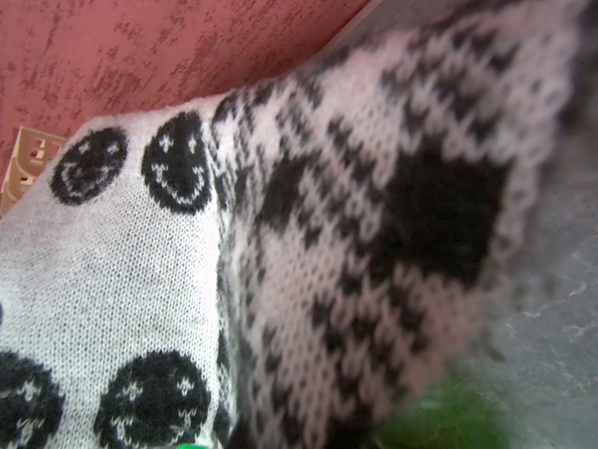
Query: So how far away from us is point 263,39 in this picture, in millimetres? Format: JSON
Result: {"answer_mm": 381}
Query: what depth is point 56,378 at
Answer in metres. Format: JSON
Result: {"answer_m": 0.115}
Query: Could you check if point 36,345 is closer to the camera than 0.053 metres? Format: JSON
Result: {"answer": false}
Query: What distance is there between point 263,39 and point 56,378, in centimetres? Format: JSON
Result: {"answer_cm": 43.0}
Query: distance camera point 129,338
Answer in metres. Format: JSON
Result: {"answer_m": 0.141}
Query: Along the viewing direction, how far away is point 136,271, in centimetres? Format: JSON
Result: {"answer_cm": 14.2}
